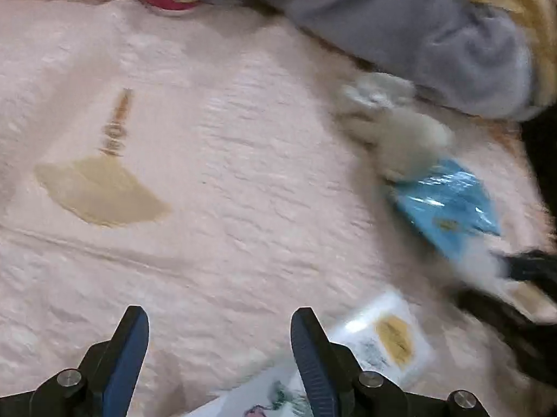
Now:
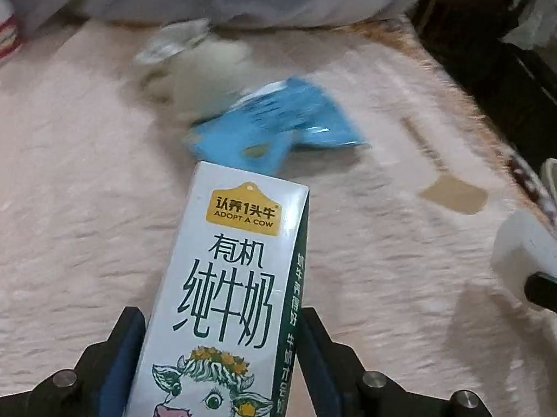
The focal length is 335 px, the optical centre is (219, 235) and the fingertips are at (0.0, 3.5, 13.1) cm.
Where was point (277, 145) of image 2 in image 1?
[461, 224]
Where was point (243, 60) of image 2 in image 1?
[448, 146]
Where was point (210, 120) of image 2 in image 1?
[409, 185]
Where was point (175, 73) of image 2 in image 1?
[389, 129]
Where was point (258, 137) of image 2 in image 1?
[448, 213]
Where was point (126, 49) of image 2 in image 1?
[319, 67]
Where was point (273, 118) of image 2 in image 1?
[455, 198]
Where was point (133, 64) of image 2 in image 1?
[342, 94]
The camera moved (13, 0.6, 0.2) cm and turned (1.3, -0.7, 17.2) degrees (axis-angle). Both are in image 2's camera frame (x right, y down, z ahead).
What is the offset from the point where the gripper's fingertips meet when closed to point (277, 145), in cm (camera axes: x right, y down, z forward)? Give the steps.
In image 1: (461, 224)
Lens distortion: too large to triangulate
Depth by eye ≈ 19.2 cm
Right of the camera ≈ 3.5 cm
Down from the camera ≈ -5.4 cm
Offset = (right, down, depth) − fingertips = (3.5, -5.4, 19.2) − (0.0, 3.5, 13.1) = (3.5, -8.9, 6.1) cm
Between the fingers? no
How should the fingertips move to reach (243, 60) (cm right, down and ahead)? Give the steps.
In image 1: (448, 146)
Lens distortion: too large to triangulate
Depth by eye ≈ 20.3 cm
Right of the camera ≈ 1.6 cm
Down from the camera ≈ -11.8 cm
Offset = (right, down, depth) − fingertips = (1.6, -11.8, 20.3) − (0.0, 3.5, 13.1) = (1.6, -15.3, 7.2) cm
Between the fingers? no
